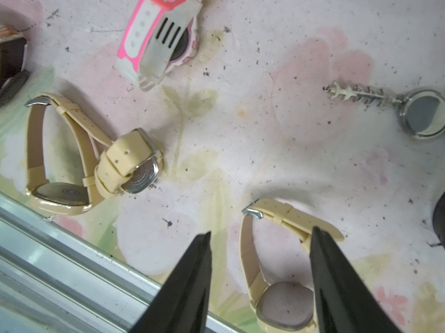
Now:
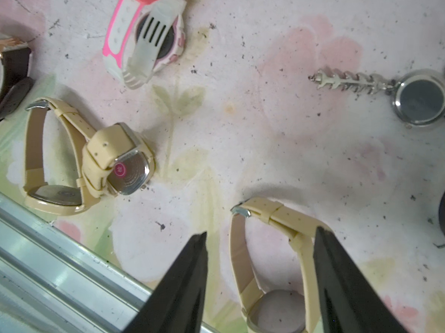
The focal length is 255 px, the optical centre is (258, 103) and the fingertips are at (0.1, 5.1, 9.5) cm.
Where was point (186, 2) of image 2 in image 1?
[202, 4]
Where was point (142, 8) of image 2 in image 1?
[163, 13]
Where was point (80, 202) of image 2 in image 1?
[87, 201]
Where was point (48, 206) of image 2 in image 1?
[55, 207]
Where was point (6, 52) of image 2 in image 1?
[1, 44]
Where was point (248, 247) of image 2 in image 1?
[255, 243]
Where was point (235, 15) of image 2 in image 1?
[251, 20]
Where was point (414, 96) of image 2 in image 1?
[421, 111]
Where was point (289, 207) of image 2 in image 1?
[298, 209]
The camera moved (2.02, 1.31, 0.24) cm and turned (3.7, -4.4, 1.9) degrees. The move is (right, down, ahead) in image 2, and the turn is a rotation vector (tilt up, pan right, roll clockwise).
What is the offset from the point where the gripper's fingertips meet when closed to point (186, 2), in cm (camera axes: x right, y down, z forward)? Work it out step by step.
Match in image 1: (202, 4)
Lens distortion: small
Corrected for the turn = (202, 4) rotated by (-3.7, 4.4, -1.9) degrees = (220, 25)
Shift in x = 220 − 186 = 34 px
Pixels from centre = 220 − 258 = -38 px
Depth = (focal length × move right − pixels from centre × move ahead) ÷ shift = (255 × 2.02 − (-38) × 0.24) ÷ 34 = (515.1 − (-9.12)) ÷ 34 = 524.22 ÷ 34 = 15.4 cm
Right of the camera ≈ -4.3 cm
Down from the camera ≈ -5.7 cm
From the fingertips = (right, down, depth) − fingertips = (-4.3, -5.7, 15.4) − (0.1, 5.1, 9.5) = (-4.4, -10.8, 5.9) cm
Would the fingertips close on that exact spot? no
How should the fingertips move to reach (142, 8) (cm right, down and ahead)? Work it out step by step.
Match in image 1: (163, 13)
Lens distortion: small
Corrected for the turn = (163, 13) rotated by (-3.7, 4.4, -1.9) degrees = (184, 36)
Shift in x = 184 − 142 = 42 px
Pixels from centre = 184 − 258 = -74 px
Depth = (focal length × move right − pixels from centre × move ahead) ÷ shift = (255 × 2.02 − (-74) × 0.24) ÷ 42 = (515.1 − (-17.76)) ÷ 42 = 532.86 ÷ 42 = 12.7 cm
Right of the camera ≈ -5.8 cm
Down from the camera ≈ -4.4 cm
From the fingertips = (right, down, depth) − fingertips = (-5.8, -4.4, 12.7) − (0.1, 5.1, 9.5) = (-5.9, -9.5, 3.2) cm
Would the fingertips close on that exact spot? no
